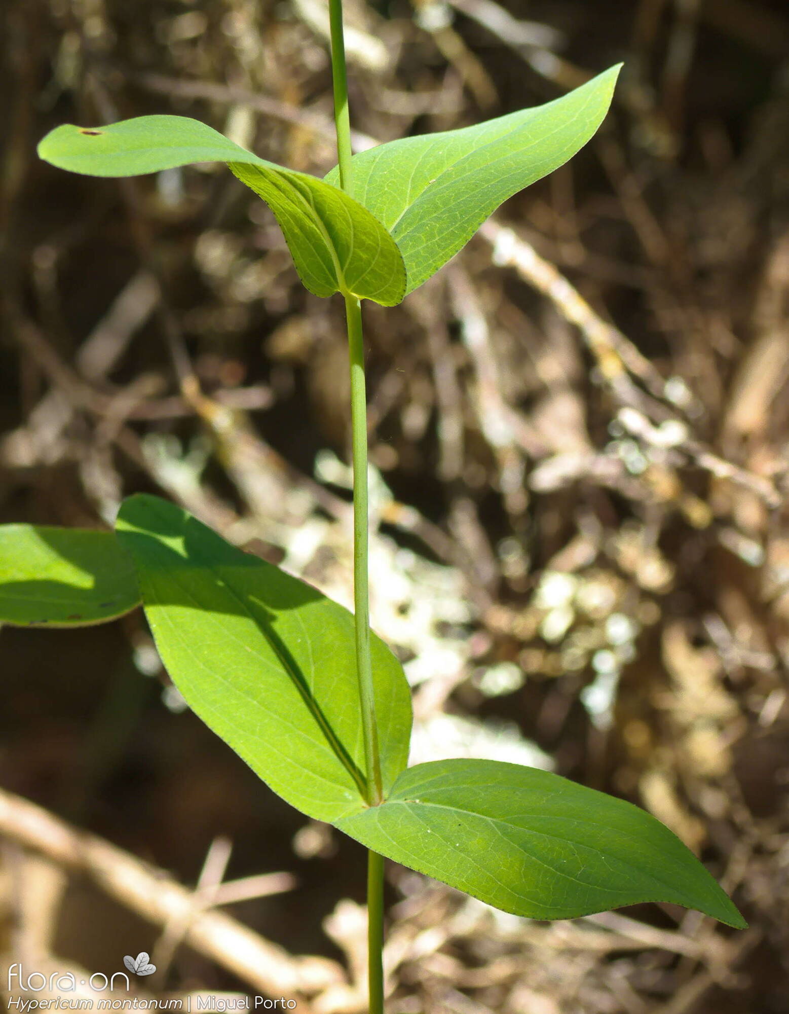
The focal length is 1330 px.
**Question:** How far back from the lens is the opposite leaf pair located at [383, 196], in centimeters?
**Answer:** Roughly 16.2 cm.

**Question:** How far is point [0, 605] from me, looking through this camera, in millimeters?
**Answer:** It's about 177 mm away.

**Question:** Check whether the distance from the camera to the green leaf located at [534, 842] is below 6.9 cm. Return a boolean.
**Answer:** False

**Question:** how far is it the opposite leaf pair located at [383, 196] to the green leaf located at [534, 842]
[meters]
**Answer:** Best guess: 0.079 m.

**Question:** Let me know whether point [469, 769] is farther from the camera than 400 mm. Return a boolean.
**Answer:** False

